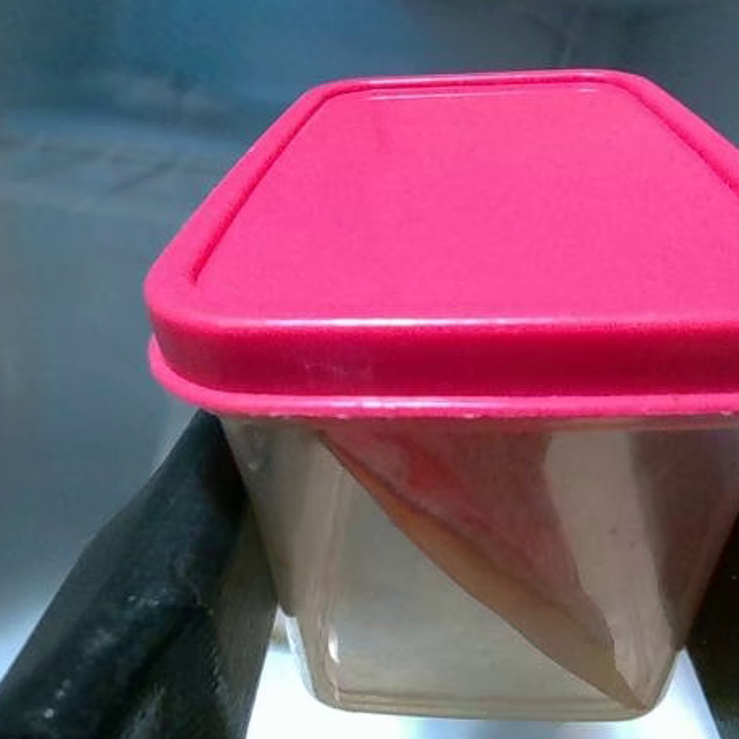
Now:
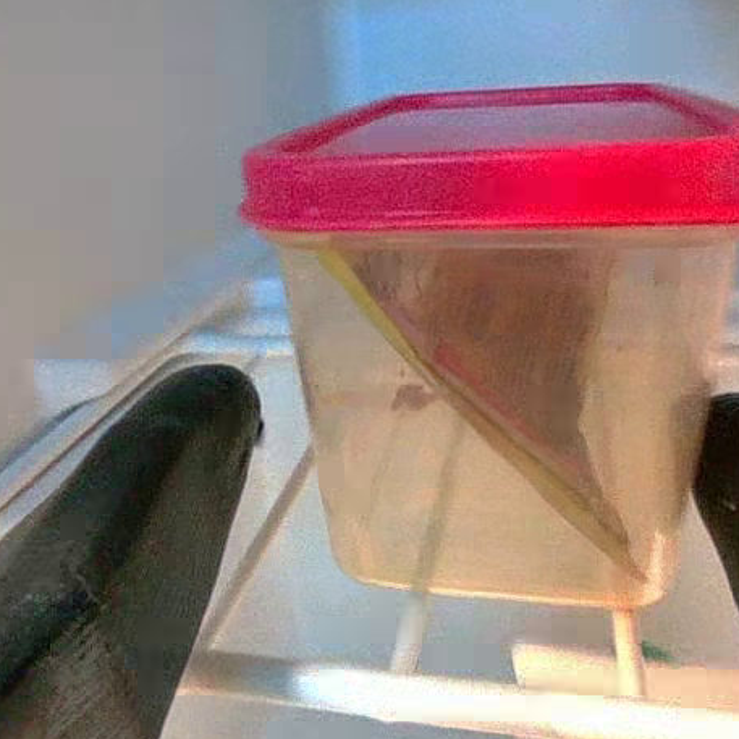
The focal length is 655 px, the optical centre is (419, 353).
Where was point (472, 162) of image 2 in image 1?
moved
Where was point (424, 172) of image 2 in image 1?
moved
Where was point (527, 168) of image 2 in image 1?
moved
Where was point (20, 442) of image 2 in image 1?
out of view
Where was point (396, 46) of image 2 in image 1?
out of view
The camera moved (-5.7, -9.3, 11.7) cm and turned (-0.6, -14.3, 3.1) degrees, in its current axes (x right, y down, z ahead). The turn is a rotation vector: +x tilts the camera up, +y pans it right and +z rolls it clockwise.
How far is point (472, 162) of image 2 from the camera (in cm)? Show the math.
In image 1: it moved, so can't triangulate
Depth by eye ≈ 6.7 cm
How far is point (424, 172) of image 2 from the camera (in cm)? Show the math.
In image 1: it moved, so can't triangulate
Depth by eye ≈ 6.8 cm
